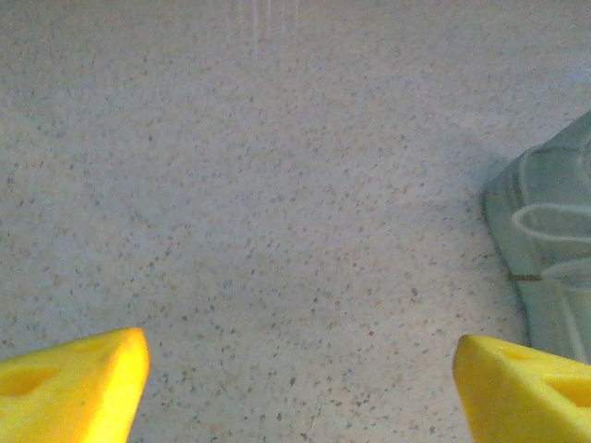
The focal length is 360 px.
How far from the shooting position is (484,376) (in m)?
0.080

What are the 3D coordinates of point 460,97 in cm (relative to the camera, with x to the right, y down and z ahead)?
(15.9, -11.9, 34.4)

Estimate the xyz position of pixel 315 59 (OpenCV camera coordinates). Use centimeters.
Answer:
(2.0, -16.5, 36.6)

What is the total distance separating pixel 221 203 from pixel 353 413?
16.0cm

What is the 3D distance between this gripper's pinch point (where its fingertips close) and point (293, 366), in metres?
0.119

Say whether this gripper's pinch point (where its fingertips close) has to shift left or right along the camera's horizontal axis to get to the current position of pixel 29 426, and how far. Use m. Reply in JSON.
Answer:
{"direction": "left", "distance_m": 0.043}

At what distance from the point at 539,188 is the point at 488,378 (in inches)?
7.34

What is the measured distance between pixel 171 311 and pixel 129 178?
113 mm

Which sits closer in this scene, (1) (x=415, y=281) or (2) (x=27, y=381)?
(2) (x=27, y=381)

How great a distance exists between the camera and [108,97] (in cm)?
31.9

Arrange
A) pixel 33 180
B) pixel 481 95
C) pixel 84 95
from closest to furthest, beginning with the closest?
pixel 33 180, pixel 84 95, pixel 481 95

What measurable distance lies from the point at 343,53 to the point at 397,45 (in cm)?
6.3

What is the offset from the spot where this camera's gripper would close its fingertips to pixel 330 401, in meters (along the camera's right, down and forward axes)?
(0.017, 0.064, 0.100)

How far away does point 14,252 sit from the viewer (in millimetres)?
231

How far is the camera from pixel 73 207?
25.3cm

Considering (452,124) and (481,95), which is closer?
(452,124)

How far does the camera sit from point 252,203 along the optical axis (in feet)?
0.862

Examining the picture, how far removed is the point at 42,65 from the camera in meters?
0.339

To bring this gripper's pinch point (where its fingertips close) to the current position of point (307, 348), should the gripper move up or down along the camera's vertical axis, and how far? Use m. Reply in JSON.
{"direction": "down", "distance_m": 0.040}

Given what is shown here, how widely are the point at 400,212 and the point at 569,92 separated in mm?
251

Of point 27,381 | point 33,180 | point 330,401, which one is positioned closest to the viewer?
point 27,381

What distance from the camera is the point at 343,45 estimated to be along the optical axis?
1.256 feet

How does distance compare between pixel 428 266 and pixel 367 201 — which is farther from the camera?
pixel 367 201

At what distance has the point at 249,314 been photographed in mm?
218

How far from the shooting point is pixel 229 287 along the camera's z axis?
226 millimetres

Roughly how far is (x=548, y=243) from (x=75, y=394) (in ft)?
0.779

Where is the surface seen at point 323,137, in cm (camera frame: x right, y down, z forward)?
(2.4, -7.0, 30.3)
